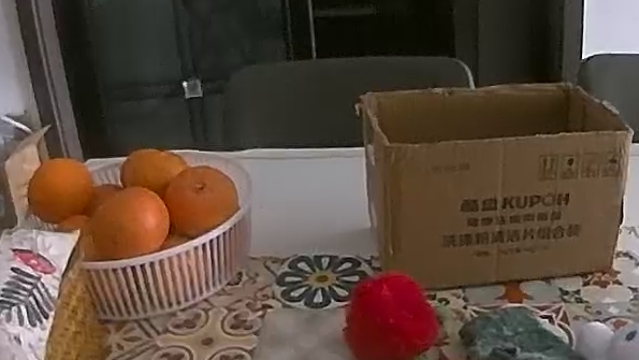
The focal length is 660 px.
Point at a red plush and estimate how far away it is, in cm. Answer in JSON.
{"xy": [392, 325], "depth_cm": 50.2}
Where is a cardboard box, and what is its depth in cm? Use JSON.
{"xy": [494, 184], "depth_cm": 56.0}
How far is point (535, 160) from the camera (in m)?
0.550
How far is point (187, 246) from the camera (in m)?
0.580
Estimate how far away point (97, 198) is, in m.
0.691
